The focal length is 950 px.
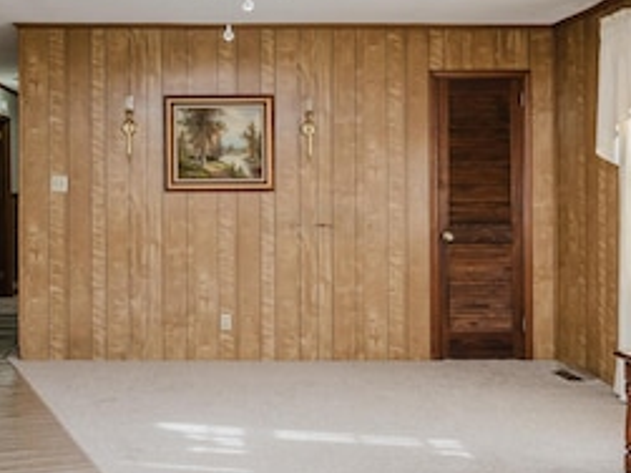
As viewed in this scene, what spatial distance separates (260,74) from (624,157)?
2618 mm

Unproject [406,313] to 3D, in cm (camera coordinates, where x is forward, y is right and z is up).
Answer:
(708, 65, -57)

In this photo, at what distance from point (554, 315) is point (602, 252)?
36.6 inches

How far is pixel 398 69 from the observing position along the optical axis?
707cm

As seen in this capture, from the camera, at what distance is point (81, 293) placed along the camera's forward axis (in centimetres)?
677

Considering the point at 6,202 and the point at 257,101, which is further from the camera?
the point at 6,202

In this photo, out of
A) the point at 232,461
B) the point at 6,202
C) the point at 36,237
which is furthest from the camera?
the point at 6,202

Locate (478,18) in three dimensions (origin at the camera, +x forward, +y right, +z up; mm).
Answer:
(6858, 1128, 1526)

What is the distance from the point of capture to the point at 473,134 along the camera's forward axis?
7149 mm

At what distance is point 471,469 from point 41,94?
421 centimetres

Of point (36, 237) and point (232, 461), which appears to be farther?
point (36, 237)

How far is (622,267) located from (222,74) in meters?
3.07

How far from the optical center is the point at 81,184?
677 centimetres

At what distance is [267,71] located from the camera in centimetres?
696

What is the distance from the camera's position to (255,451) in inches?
172

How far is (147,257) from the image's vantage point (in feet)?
22.4

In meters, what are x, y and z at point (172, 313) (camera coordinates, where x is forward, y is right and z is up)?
(6.86, -1.06, -0.56)

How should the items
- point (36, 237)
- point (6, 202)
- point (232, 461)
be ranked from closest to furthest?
point (232, 461) → point (36, 237) → point (6, 202)

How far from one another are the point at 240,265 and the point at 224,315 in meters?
0.39

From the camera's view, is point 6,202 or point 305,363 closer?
point 305,363

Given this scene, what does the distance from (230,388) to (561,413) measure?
1.94 m

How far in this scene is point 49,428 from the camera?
15.6 ft

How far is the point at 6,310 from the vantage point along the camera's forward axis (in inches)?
382
